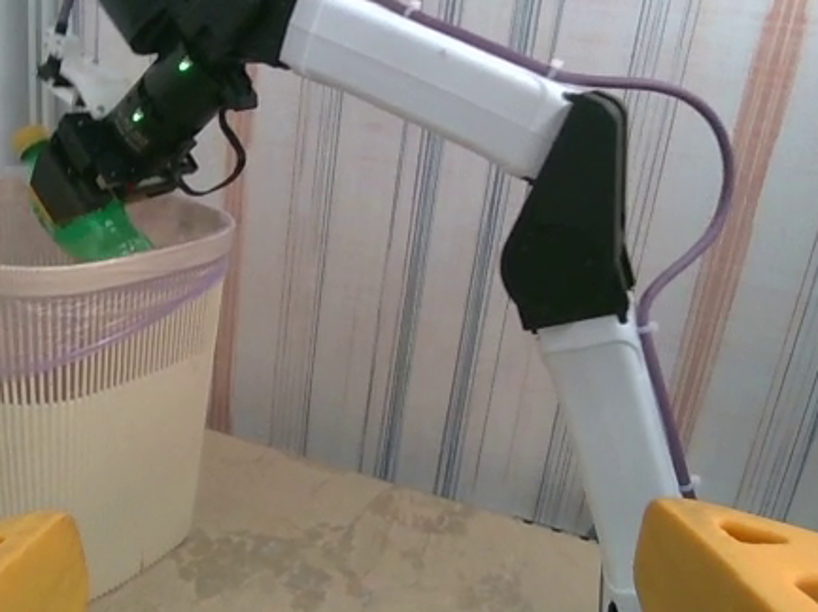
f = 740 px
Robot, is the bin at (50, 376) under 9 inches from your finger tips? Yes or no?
No.
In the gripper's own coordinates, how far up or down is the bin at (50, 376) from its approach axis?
Down 8.3 inches.
